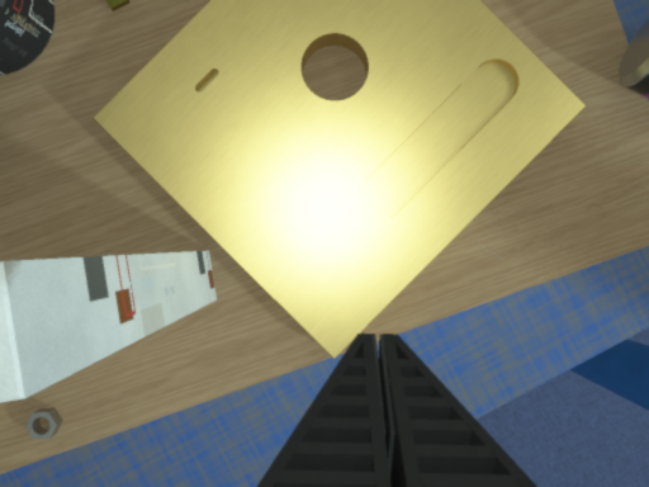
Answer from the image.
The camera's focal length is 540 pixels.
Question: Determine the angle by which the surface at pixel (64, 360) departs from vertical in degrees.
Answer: ~0 degrees

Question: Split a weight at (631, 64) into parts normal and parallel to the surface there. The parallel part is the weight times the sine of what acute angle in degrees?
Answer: ~90 degrees

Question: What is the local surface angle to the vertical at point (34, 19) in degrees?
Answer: ~0 degrees

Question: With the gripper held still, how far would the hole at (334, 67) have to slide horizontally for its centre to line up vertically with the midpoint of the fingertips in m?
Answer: ~0.127 meters

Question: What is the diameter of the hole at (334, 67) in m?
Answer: ~0.039 meters

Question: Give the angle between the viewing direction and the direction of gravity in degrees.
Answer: ~0 degrees

